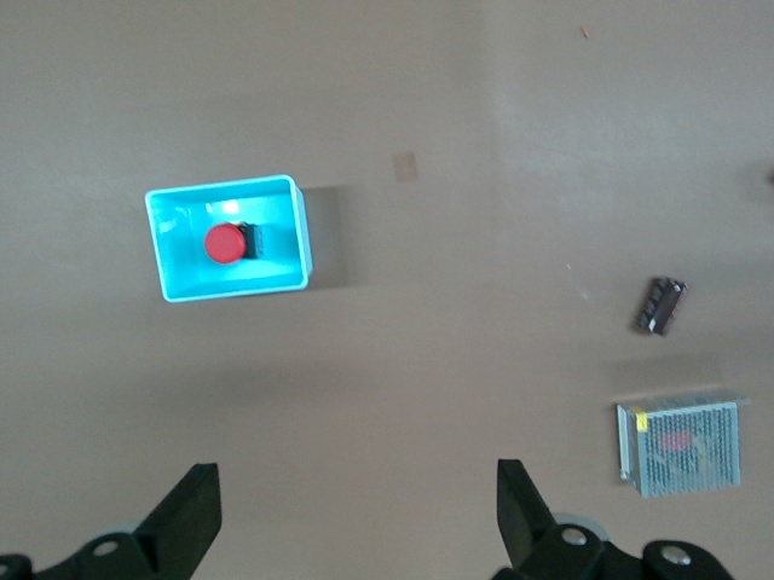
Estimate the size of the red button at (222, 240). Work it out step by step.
Actual size ≈ 3.7 cm
Opposite edges: (215, 225), (233, 261)
Apparent size = √((233 − 215)² + (261 − 225)²) = 40 px
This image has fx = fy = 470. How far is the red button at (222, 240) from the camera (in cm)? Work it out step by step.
Distance from the camera = focal length × actual size / apparent size = 470 × 3.7 / 40 = 43.5 cm
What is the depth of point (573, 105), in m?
0.49
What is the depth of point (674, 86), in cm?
48.8
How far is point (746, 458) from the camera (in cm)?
55.2
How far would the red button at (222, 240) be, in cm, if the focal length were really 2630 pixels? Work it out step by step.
Distance from the camera = focal length × actual size / apparent size = 2630 × 3.7 / 40 = 243.3 cm
